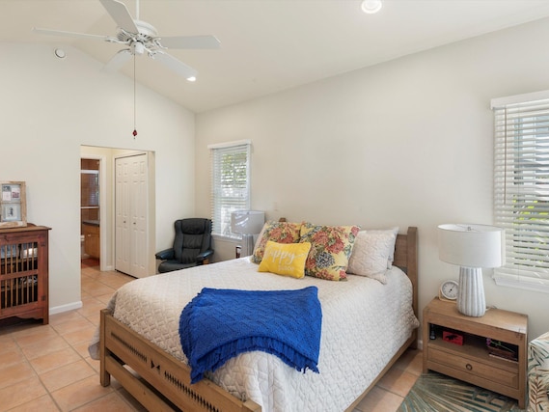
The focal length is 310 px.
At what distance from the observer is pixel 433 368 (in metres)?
2.37

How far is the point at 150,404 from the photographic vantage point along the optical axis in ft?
6.15

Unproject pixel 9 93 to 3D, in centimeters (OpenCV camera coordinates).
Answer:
(-284, -121, 336)

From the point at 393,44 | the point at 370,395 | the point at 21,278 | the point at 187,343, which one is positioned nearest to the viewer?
the point at 187,343

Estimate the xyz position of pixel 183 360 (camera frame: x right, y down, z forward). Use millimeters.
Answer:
(-480, 818, 1654)

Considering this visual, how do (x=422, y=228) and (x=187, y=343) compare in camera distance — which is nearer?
(x=187, y=343)

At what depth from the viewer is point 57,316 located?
11.9 feet

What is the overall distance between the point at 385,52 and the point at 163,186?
11.4ft

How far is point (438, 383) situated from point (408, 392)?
0.27m

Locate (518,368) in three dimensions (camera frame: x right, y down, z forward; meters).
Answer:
(1.60, 1.06, 2.03)

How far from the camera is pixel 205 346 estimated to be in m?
1.45

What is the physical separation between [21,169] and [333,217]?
136 inches

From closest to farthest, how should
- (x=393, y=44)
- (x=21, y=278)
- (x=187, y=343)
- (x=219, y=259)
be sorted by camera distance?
(x=187, y=343) < (x=393, y=44) < (x=21, y=278) < (x=219, y=259)

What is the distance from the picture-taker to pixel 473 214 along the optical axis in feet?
8.24

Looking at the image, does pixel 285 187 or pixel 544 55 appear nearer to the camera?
pixel 544 55

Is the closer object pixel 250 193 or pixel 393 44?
pixel 393 44

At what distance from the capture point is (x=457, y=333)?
242 cm

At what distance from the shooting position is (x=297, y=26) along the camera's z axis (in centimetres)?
269

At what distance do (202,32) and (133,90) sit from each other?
1855 millimetres

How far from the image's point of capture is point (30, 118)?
11.4 ft

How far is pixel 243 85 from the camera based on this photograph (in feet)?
12.7

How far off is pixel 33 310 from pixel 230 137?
306 cm

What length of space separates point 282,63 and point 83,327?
139 inches
